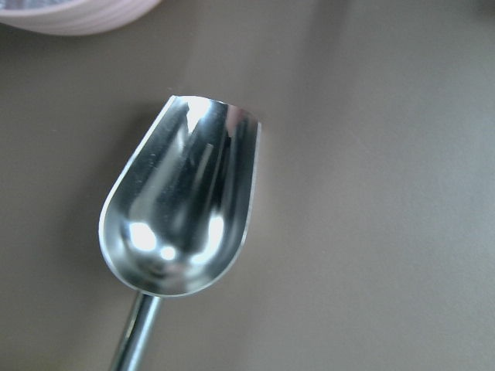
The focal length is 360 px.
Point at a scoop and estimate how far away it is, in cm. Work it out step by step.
Location: (174, 218)
Opposite edges: (106, 199), (228, 268)
Size in pixels = √((228 - 106)² + (268 - 199)²) = 140 px
Real size ≈ 9.6 cm
Distance from the camera = focal length · real size / size in pixels = 360 · 9.6 / 140 = 24.7 cm
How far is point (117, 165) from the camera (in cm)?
28.9
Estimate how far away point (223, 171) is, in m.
0.26
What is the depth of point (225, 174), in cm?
25.9
